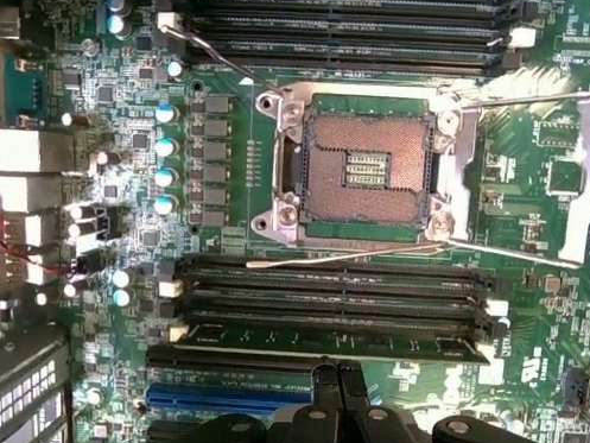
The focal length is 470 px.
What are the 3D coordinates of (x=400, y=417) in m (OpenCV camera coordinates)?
(0.025, 0.046, 0.108)

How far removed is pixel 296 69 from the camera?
0.698 ft

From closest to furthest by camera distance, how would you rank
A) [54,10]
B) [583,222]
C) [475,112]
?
[583,222] < [475,112] < [54,10]

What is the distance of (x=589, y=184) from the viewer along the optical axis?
155 millimetres

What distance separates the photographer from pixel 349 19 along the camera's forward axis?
0.21 metres

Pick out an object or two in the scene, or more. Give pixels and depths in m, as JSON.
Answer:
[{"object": "motherboard", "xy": [541, 183], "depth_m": 0.212}, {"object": "empty processor socket", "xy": [366, 172], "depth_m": 0.215}]

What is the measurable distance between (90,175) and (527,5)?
20.4 centimetres

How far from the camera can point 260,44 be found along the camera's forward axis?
0.693 ft

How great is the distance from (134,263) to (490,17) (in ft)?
0.65

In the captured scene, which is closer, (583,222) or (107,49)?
(583,222)

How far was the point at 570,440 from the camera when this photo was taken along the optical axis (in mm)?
224

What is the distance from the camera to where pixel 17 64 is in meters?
0.21

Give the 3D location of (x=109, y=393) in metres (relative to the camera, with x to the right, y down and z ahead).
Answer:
(-0.095, 0.088, 0.236)

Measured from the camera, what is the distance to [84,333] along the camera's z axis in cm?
23.3

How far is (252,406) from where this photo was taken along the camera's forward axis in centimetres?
22.3

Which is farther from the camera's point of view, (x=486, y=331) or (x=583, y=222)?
(x=486, y=331)

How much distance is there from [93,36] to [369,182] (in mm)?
144

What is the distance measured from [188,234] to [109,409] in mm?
101
